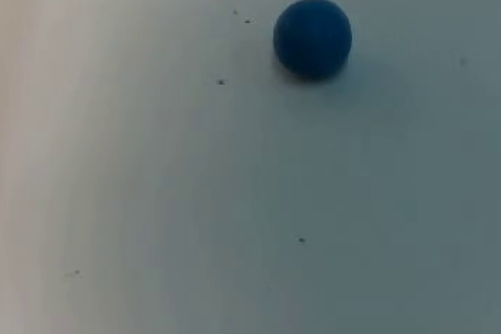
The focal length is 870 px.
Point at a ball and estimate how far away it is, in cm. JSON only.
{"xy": [312, 36], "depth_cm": 46.1}
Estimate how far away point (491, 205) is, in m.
0.430
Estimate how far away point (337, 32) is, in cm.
46.3
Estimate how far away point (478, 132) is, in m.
0.454
